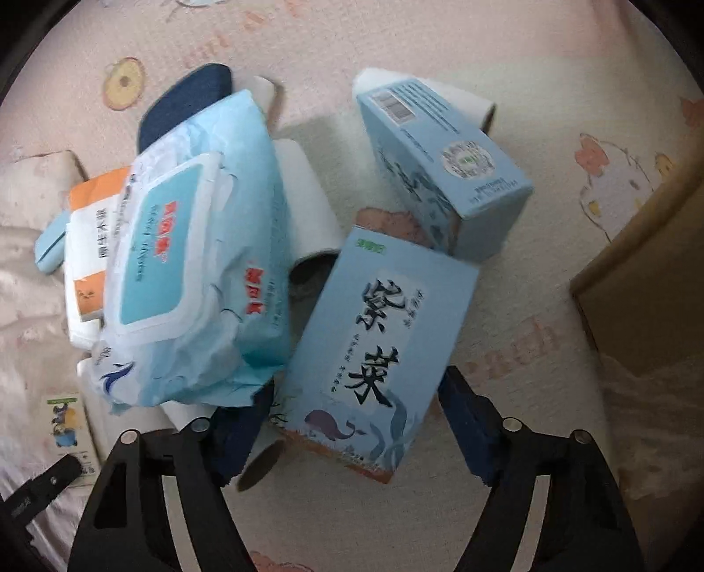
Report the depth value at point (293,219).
Approximately 12.3 cm

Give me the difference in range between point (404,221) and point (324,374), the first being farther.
Approximately 4.8 cm

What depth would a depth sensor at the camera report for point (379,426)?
Approximately 8.9 cm

